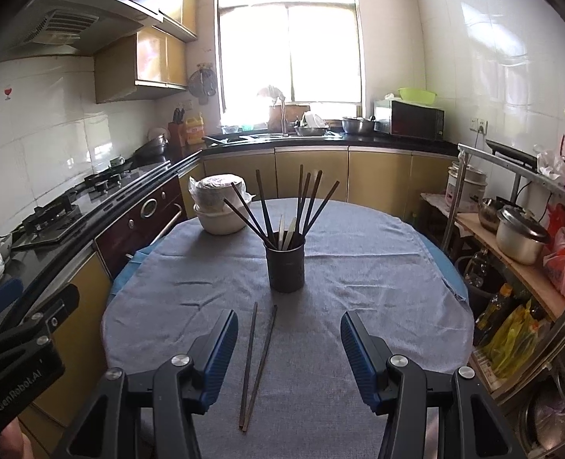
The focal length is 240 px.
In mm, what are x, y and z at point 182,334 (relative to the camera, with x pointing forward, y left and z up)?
(385, 188, -190)

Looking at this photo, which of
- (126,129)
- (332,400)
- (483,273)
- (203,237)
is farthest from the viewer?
(126,129)

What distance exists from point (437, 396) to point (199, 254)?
2.072 feet

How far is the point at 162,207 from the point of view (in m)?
0.858

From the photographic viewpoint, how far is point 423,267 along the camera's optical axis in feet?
1.659

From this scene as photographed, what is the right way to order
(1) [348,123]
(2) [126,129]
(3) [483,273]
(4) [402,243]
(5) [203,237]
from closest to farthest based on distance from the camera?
(4) [402,243]
(5) [203,237]
(3) [483,273]
(2) [126,129]
(1) [348,123]

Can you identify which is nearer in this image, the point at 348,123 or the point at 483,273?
the point at 483,273

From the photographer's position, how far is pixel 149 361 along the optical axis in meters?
0.325

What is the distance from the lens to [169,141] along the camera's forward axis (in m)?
1.634

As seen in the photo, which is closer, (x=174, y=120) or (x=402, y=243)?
(x=402, y=243)

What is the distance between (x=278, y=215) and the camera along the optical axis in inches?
31.62

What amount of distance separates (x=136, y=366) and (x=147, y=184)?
0.640m

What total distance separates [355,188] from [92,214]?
4.378 ft

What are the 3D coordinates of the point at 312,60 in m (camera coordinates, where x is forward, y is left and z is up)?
(1.561, -0.230, 1.367)

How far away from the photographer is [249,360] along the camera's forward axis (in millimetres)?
335

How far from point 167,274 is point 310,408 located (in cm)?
45.6

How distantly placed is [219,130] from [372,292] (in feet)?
5.769

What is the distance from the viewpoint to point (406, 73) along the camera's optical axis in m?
1.490

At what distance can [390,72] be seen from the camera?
4.953 ft

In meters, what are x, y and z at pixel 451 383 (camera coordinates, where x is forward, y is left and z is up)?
(0.058, -0.062, -0.055)

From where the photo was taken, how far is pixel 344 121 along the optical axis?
1.608 m

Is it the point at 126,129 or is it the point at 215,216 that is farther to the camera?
the point at 126,129

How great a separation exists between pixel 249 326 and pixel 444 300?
39.8 cm
